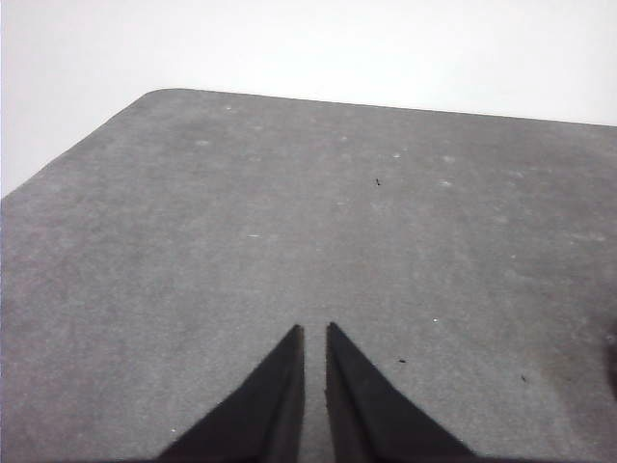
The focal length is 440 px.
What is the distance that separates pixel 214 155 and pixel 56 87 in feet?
1.26

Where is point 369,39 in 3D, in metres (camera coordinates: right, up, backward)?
(0.080, 0.286, -0.651)

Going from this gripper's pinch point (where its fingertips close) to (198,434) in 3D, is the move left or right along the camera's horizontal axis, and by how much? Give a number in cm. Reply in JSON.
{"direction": "left", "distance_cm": 2.1}

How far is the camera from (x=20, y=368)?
0.24 meters

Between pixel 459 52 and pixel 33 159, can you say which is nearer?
pixel 459 52

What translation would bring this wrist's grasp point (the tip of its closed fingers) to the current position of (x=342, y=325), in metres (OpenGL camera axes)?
(0.017, -0.032, -0.166)

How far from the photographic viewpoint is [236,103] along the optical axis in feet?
2.17

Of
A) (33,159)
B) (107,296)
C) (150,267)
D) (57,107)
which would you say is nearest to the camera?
(107,296)

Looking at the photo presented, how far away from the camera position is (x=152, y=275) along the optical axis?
31.7 centimetres

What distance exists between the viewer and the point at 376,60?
0.67 metres

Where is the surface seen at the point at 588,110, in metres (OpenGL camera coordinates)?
(0.434, 0.194, -0.700)

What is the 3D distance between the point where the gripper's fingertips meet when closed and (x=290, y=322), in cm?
16.8

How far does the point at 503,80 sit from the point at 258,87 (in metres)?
0.38

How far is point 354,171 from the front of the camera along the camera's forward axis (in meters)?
0.49

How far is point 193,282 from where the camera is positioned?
12.36 inches

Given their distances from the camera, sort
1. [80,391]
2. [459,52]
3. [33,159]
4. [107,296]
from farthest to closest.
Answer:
1. [33,159]
2. [459,52]
3. [107,296]
4. [80,391]

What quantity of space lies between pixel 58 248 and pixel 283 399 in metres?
0.31

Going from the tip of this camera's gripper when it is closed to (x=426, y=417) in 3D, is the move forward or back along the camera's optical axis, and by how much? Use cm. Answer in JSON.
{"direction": "back", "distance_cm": 4.7}

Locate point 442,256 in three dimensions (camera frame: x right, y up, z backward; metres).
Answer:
(0.105, -0.020, -0.365)

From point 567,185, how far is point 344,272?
32.4 centimetres

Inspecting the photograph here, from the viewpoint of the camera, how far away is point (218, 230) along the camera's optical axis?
37.2 centimetres

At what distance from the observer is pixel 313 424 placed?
228mm

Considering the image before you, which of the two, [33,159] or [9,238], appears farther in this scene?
[33,159]

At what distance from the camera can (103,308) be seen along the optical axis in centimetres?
28.6

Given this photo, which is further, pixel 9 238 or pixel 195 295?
pixel 9 238

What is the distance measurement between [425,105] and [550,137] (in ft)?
0.62

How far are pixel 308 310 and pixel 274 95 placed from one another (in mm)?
489
